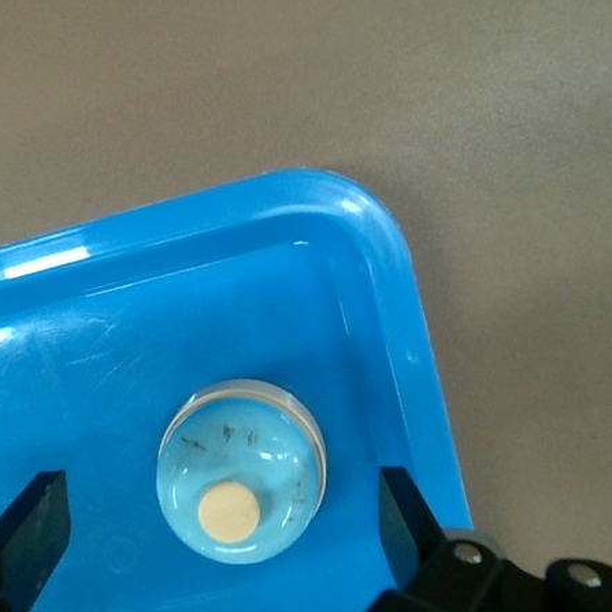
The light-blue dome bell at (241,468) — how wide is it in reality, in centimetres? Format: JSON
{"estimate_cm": 6.1}
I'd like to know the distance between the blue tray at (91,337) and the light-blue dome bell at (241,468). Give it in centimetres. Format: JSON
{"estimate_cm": 8.3}
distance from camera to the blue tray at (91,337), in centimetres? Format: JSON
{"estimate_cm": 21.3}
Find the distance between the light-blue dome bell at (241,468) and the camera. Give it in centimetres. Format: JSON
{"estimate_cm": 17.2}
